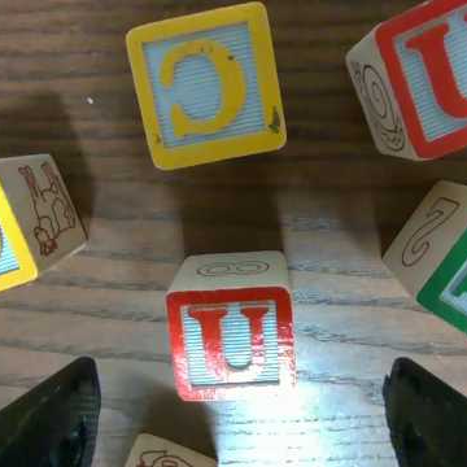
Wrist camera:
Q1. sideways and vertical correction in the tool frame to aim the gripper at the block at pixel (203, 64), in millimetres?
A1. 7 mm left / 65 mm up

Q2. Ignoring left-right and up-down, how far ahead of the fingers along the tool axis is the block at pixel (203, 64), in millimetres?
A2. around 23 mm

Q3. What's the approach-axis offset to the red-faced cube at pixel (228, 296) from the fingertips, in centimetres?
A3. around 1.2 cm

